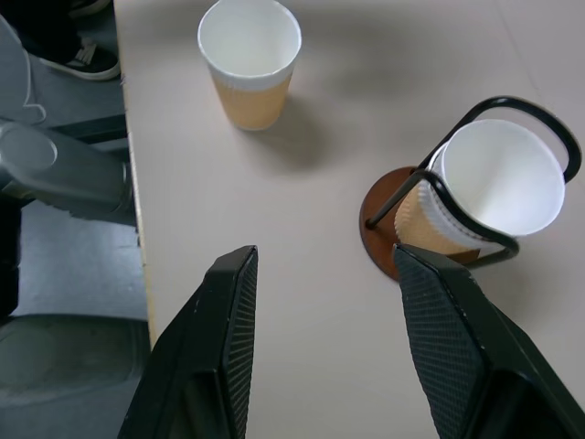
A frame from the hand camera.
For this photo, is the holder near x=380, y=225 or the spot at x=463, y=153 closer to the camera?
[A] the holder near x=380, y=225
[B] the spot at x=463, y=153
=> [B] the spot at x=463, y=153
Going by depth from the camera, is the spot at x=85, y=213 the nearer one relative to the loose cup near x=249, y=60?
[A] Yes
[B] No
=> [B] No
Estimate the distance between the camera and the spot at x=356, y=50.
[A] 14 in
[B] 23 in
=> [A] 14 in
closer to camera: the spot at x=32, y=106 or the spot at x=351, y=208?
[A] the spot at x=351, y=208
[B] the spot at x=32, y=106
=> [A] the spot at x=351, y=208
The spot at x=90, y=382 is how far from the camera?
[A] 35 in
[B] 17 in
=> [B] 17 in
camera to the spot at x=268, y=105 distance pls
[A] 11 in
[B] 42 in
[C] 6 in
[D] 22 in
=> [A] 11 in
So how far is the spot at x=351, y=208 from the holder near x=380, y=225?
[A] 2 in
[B] 1 in
[C] 3 in
=> [B] 1 in
